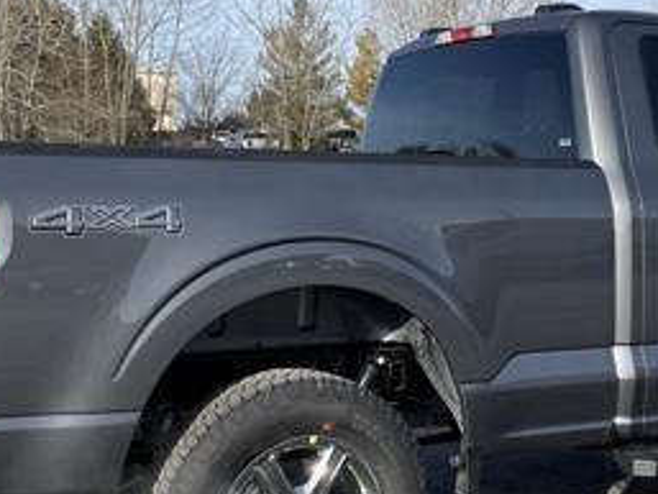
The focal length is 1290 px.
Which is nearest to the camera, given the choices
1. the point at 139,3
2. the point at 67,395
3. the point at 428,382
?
the point at 67,395

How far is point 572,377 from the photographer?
4.18 m

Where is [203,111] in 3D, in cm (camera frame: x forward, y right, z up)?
(2408, -227, 250)

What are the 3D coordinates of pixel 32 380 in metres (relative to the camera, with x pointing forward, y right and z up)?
(3.55, -0.77, -0.35)

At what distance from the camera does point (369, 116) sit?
18.4ft

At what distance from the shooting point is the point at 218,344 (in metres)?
4.11

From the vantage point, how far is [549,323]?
4.13 meters

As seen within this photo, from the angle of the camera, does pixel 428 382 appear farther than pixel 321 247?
Yes

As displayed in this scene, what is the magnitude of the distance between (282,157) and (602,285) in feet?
3.85

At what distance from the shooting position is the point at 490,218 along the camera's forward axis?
158 inches

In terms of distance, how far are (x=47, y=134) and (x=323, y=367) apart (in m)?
16.6

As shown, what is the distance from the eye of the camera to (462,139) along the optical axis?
16.1 ft

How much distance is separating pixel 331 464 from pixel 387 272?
592mm

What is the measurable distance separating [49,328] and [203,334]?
607 mm

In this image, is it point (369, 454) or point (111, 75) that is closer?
point (369, 454)

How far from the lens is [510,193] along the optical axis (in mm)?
4070

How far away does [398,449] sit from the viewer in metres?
3.93

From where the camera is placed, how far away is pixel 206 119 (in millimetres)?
24526

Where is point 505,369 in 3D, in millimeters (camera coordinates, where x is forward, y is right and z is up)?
(4094, 562, -392)

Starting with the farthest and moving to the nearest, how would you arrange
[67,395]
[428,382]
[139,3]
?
[139,3]
[428,382]
[67,395]

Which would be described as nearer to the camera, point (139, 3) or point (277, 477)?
point (277, 477)

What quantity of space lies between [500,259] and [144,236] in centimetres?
112

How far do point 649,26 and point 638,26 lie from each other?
0.15 ft
